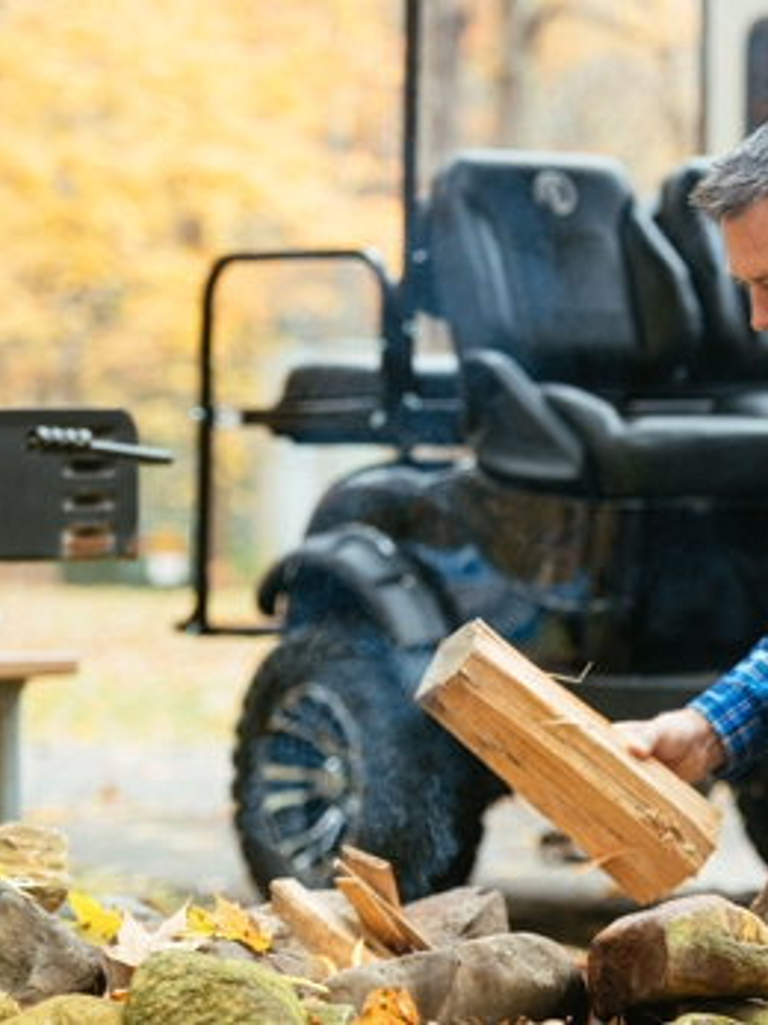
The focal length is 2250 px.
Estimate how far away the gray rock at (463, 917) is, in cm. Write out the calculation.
Edge pixels: (411, 926), (506, 903)
Actual size ≈ 14.8 cm
Apparent size = √((506 − 411)² + (926 − 903)²) = 98 px
Distance = focal length × actual size ÷ apparent size = 2250 × 14.8 ÷ 98 = 339.8 cm
